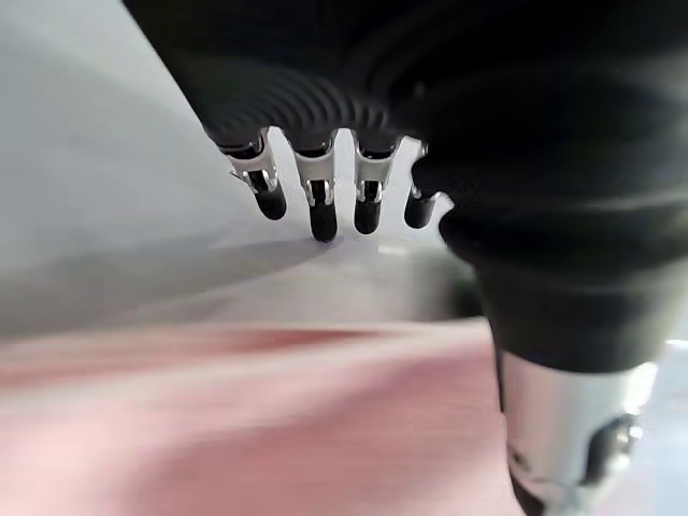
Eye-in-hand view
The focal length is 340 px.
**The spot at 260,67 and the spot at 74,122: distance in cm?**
18.7 cm

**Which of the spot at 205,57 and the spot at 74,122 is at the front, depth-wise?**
the spot at 205,57

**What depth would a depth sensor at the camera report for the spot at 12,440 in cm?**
11.5 cm

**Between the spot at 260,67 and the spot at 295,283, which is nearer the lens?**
the spot at 260,67

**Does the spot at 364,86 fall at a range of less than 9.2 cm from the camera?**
yes

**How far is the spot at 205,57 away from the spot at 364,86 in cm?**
3.1 cm

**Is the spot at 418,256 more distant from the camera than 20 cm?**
yes

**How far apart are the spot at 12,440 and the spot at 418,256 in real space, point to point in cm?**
22.7 cm

